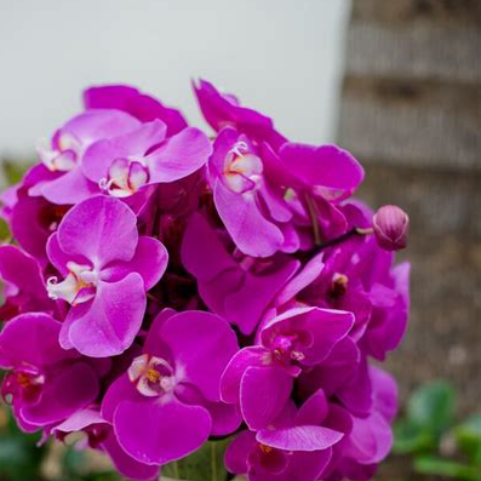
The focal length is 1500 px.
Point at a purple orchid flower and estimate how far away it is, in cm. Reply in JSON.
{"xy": [103, 275], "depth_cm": 92.6}
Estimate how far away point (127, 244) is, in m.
0.920
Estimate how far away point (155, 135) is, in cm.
95.7
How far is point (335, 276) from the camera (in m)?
0.952
